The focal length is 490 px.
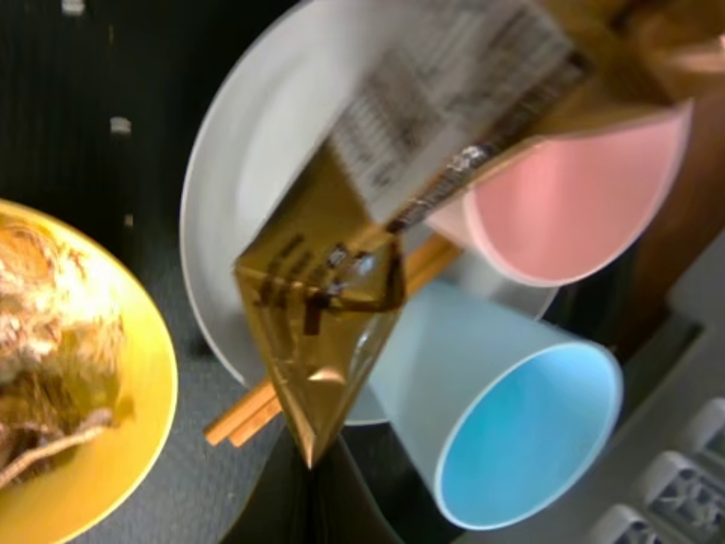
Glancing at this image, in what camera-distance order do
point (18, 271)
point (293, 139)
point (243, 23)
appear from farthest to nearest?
point (293, 139), point (243, 23), point (18, 271)

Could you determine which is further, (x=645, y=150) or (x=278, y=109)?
(x=278, y=109)

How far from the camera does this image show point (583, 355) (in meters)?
0.17

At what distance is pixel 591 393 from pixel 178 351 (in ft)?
0.53

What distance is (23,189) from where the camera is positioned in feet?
0.51

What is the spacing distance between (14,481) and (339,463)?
152 mm

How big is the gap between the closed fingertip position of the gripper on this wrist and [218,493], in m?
0.17

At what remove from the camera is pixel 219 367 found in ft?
0.69

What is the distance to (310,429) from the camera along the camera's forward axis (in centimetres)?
8.0

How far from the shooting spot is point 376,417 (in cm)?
22.8

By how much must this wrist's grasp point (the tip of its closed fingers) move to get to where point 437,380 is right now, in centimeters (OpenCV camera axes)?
(3.5, 0.2, 7.4)

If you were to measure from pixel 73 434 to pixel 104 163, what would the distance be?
9.5 centimetres

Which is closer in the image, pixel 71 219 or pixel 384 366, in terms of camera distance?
pixel 71 219

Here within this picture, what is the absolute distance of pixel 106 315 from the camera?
176 mm

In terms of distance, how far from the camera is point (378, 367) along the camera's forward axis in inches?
8.04

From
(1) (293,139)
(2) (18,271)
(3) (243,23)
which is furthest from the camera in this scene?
(1) (293,139)

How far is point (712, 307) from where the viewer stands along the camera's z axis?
0.32 meters

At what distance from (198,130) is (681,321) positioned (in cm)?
31.3

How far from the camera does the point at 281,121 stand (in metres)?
0.19

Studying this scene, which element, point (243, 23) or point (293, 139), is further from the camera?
point (293, 139)

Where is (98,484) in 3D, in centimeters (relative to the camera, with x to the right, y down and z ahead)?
(-9.2, 7.4, 16.1)

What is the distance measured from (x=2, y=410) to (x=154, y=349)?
51 mm

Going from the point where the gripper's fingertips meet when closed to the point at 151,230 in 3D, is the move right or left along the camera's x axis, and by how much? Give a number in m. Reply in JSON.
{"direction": "left", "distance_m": 0.070}

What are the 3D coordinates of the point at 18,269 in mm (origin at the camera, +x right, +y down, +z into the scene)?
(-113, -1, 150)

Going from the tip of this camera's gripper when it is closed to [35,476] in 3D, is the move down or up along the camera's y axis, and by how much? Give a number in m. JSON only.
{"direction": "down", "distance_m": 0.041}

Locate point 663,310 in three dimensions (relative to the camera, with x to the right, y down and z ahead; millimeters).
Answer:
(196, 25, 340)

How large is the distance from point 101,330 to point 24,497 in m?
0.06
